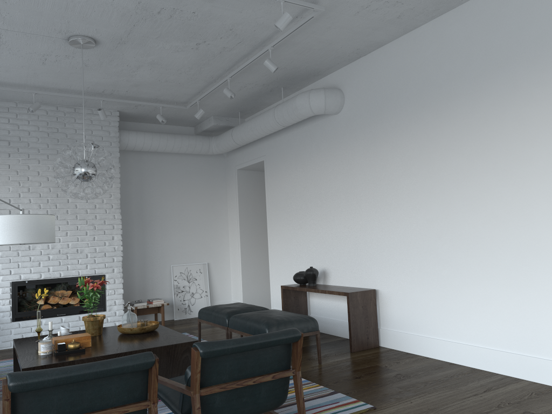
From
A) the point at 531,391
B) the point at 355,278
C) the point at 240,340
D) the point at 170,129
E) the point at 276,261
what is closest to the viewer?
the point at 240,340

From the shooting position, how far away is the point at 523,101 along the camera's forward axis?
12.5 feet

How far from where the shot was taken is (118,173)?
22.8 feet

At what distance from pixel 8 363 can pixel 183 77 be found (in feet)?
12.4

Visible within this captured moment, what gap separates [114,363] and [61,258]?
4794 mm

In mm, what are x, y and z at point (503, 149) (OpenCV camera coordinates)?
(1877, -474, 3949)

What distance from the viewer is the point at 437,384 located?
12.5 ft

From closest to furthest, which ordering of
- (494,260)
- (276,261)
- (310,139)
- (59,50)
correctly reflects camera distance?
1. (494,260)
2. (59,50)
3. (310,139)
4. (276,261)

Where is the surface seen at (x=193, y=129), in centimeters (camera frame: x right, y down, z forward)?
(-143, -134, 826)

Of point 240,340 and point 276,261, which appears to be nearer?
point 240,340

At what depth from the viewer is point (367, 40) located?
16.3 ft

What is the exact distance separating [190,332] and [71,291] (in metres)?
1.71

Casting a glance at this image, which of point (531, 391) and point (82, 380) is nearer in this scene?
point (82, 380)

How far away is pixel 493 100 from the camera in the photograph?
4021mm

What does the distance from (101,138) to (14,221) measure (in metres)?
3.87

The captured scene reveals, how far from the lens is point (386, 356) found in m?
4.74

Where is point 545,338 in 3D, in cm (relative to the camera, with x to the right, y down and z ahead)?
(207, 100, 366)

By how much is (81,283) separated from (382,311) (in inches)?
121

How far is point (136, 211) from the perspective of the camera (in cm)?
764

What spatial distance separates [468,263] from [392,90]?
1.96m

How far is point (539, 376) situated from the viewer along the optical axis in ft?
12.1

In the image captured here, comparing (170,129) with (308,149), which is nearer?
(308,149)

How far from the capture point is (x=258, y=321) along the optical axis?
453 cm
